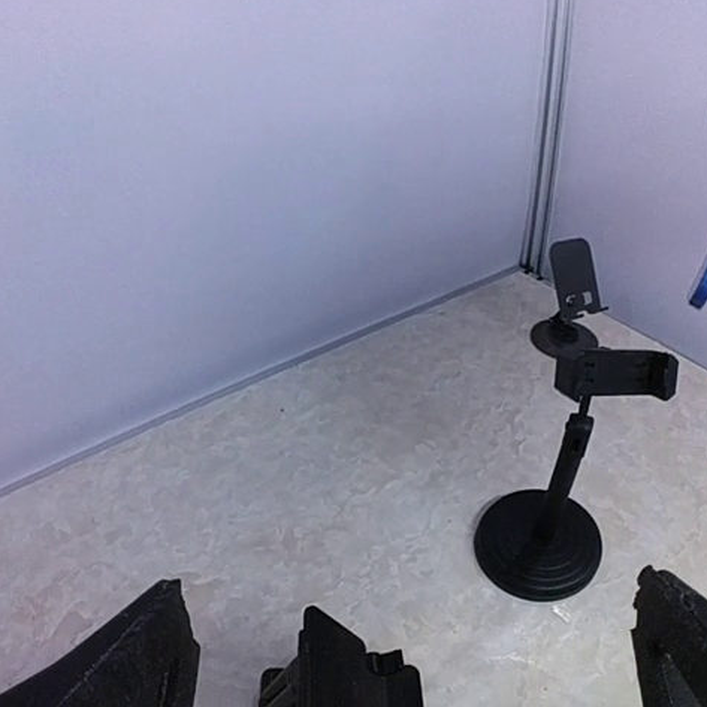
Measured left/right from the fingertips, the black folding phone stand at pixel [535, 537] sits 10.9 cm to the right.
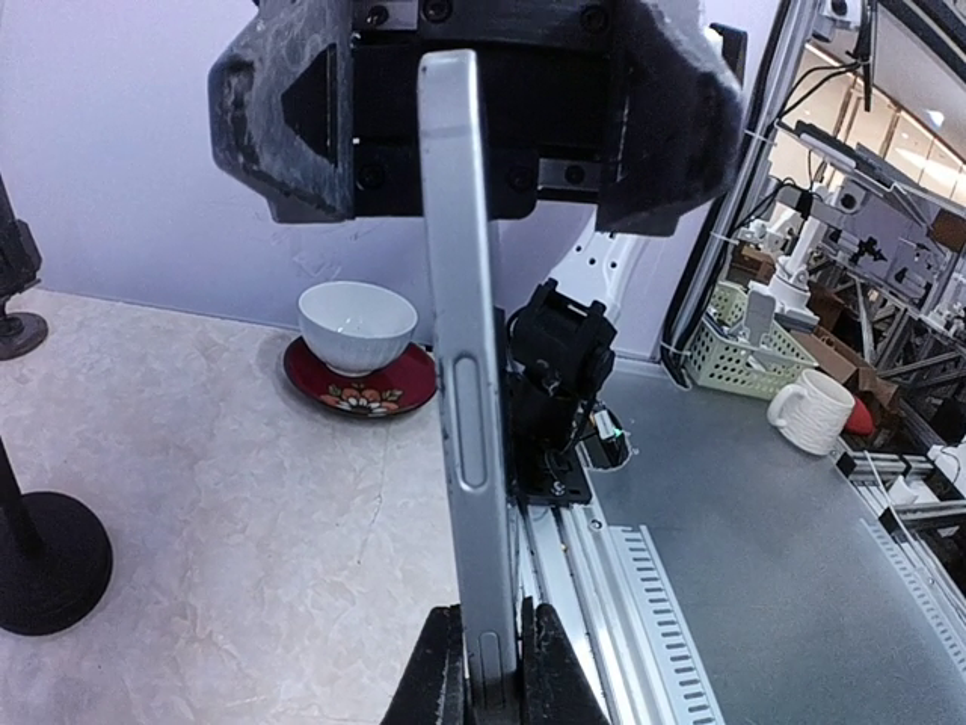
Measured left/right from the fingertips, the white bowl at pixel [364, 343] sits 10.8 cm to the left.
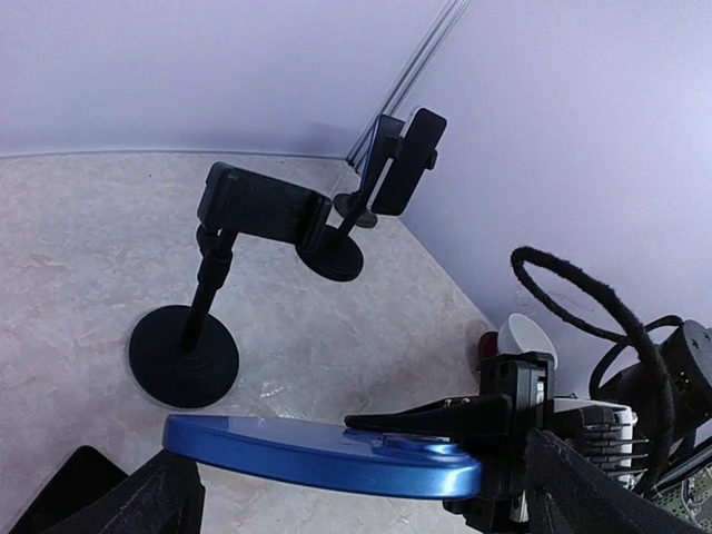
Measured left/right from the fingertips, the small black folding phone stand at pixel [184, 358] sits 16.1 cm to the left.
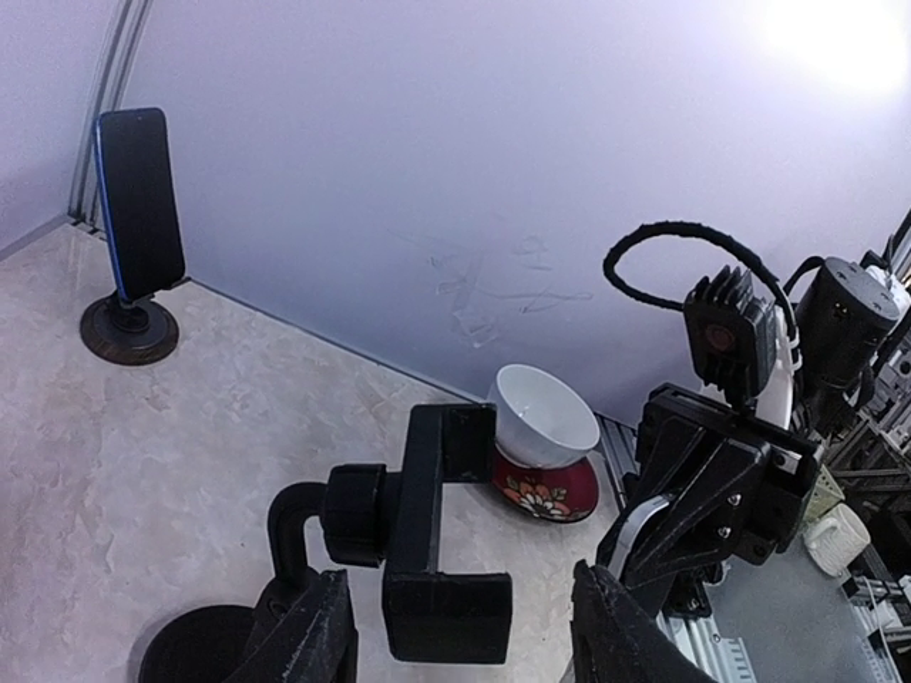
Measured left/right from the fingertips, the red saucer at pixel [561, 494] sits 10.6 cm to the right.
